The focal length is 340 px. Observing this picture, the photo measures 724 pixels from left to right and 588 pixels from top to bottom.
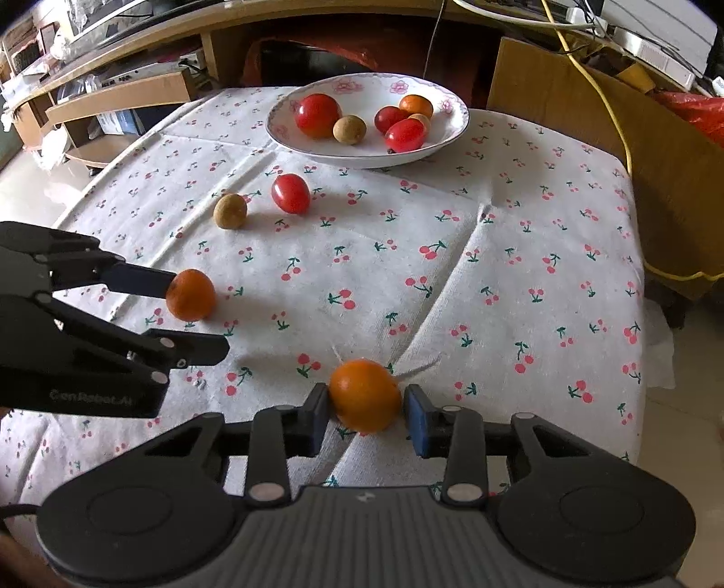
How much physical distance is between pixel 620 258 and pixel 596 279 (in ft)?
0.13

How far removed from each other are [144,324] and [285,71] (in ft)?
1.42

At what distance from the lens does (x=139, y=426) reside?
16.0 cm

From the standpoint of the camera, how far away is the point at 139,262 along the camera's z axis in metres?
0.22

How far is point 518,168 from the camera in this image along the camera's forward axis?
0.827ft

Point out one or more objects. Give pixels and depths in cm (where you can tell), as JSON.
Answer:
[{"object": "cloth", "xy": [498, 272], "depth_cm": 20.0}, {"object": "oblong tomato", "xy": [291, 193], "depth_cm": 21.9}, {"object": "brown fruit", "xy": [230, 211], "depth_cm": 21.8}, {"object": "plate", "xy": [435, 145]}]

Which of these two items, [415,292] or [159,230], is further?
[159,230]

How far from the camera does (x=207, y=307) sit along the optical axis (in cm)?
18.7

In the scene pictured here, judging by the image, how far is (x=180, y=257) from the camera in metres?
0.22

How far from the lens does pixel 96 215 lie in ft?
0.84

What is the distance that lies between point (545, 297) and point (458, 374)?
7.9cm

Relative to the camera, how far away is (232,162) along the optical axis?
0.909ft

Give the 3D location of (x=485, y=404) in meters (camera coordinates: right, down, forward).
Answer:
(0.062, 0.045, 0.161)

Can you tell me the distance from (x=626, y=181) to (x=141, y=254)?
453 millimetres

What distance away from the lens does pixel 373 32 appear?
349 mm

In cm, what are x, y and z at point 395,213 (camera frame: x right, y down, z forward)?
(2.1, -7.2, 23.0)

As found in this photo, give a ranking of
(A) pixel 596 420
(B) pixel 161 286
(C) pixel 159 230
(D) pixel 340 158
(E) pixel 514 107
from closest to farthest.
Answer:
(A) pixel 596 420 < (B) pixel 161 286 < (D) pixel 340 158 < (C) pixel 159 230 < (E) pixel 514 107

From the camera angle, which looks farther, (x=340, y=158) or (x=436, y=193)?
(x=436, y=193)
